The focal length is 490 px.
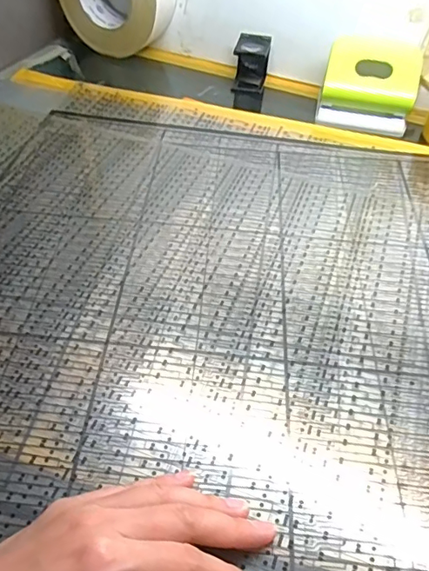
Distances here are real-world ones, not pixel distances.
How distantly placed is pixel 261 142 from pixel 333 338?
27.2 cm

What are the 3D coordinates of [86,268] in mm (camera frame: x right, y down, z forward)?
(-101, -12, 383)

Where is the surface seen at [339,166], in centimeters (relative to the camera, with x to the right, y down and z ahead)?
(12.6, -12.0, 51.9)

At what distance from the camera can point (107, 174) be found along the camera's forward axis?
485mm

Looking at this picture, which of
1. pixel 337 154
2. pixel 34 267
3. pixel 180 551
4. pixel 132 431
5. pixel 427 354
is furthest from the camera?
pixel 337 154

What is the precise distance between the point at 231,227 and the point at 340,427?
0.662 ft

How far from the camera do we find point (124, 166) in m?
0.50

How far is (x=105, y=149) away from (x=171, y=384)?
0.999ft

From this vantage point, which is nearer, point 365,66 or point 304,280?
point 304,280

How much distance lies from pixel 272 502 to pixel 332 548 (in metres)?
0.04

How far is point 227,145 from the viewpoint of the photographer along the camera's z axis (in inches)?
21.07

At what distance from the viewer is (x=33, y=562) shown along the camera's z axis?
19.3 centimetres

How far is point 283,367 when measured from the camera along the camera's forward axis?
328mm

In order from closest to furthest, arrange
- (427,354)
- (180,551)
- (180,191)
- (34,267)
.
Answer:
1. (180,551)
2. (427,354)
3. (34,267)
4. (180,191)

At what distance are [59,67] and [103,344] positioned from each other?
1.806 ft

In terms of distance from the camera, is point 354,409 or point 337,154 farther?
point 337,154

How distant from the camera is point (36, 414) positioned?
0.956 feet

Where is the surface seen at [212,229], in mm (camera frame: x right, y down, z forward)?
(-2, -47, 430)

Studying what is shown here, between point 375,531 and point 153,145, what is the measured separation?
415 mm

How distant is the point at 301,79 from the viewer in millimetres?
670

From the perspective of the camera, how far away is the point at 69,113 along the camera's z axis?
568 millimetres

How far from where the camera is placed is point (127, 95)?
609mm

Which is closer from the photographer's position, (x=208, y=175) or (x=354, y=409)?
(x=354, y=409)
